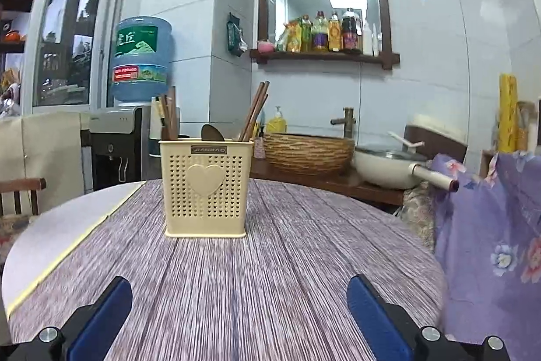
- What's the actual width across the cream perforated utensil holder at (205,176)? Reply in plain English.
- From the image, the width of the cream perforated utensil holder at (205,176) is estimated at 131 mm.
- need distance the cream perforated utensil holder at (205,176) to the spoon at (210,134)
Reply in plain English.
- In the real scene, the cream perforated utensil holder at (205,176) and the spoon at (210,134) are separated by 79 mm, point to point.
- How far does the spoon at (210,134) lie from the point of view of this shot? Reply in plain English.
- The spoon at (210,134) is at a depth of 435 mm.
